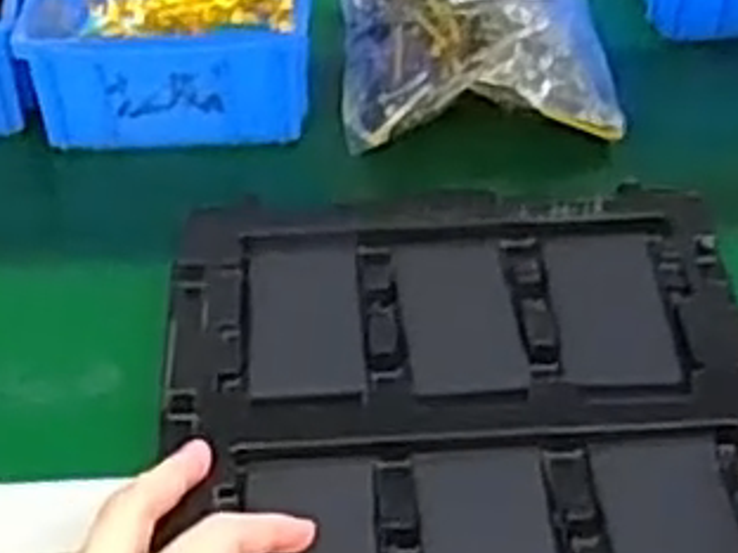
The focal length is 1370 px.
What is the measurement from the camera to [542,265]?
1.832 feet

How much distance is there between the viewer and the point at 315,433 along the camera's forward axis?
48.9cm

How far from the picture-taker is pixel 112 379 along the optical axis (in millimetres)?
551

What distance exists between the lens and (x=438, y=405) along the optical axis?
19.56 inches

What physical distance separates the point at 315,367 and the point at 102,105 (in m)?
0.207

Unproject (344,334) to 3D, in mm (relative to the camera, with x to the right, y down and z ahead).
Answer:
(-10, 22, 526)

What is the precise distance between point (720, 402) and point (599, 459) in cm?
5.0

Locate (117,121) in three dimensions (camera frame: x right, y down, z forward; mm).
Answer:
(-120, -74, 654)

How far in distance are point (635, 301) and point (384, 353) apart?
10.3 cm

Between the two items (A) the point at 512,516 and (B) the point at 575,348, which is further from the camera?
(B) the point at 575,348

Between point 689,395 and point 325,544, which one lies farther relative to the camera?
point 689,395

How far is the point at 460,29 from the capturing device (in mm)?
671

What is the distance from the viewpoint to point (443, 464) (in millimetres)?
476

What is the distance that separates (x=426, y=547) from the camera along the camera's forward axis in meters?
0.448

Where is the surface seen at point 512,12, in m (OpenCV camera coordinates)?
(0.069, -0.128, 0.668)

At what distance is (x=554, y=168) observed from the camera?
2.187 feet

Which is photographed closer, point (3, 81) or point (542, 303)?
point (542, 303)

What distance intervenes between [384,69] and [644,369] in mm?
240

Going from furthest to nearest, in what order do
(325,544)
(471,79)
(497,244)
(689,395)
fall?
(471,79) > (497,244) > (689,395) > (325,544)

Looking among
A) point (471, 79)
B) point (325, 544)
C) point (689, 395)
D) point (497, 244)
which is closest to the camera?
point (325, 544)

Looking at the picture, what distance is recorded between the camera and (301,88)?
653mm

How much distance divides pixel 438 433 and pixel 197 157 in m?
0.257

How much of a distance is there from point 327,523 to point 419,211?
167mm
